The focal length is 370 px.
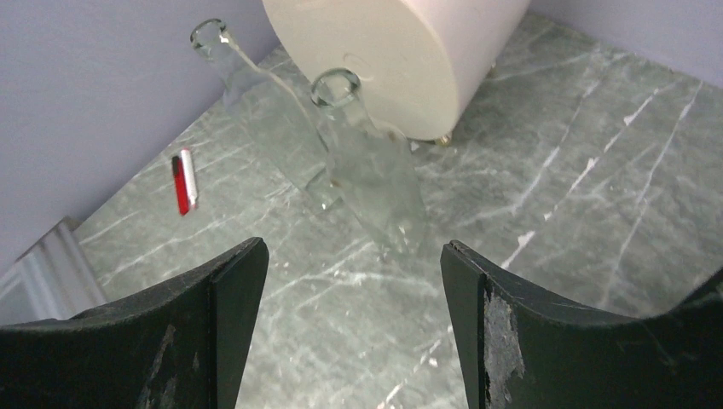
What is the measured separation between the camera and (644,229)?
0.38m

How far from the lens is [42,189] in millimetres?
525

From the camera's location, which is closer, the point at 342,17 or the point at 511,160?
the point at 342,17

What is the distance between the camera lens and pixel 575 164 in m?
0.42

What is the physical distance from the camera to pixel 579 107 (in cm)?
45.0

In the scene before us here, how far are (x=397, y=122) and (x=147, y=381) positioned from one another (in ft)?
1.32

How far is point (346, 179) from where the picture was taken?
10.78 inches

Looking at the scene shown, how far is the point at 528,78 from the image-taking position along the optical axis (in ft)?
1.59

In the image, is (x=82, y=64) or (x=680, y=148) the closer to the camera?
(x=680, y=148)

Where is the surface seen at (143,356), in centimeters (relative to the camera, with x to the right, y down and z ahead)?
(-4.3, 2.9, 7.0)

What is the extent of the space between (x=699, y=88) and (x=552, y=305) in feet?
1.68

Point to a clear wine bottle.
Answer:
(368, 166)

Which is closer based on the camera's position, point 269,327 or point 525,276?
point 525,276

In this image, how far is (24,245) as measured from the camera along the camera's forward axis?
558mm

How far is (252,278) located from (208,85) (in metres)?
0.56

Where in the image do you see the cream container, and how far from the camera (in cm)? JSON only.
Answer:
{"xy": [401, 51], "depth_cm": 32.1}

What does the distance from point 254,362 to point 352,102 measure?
0.34 meters

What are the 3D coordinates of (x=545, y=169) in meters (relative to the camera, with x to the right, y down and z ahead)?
(0.206, -0.039, 0.429)

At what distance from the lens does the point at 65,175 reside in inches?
21.02
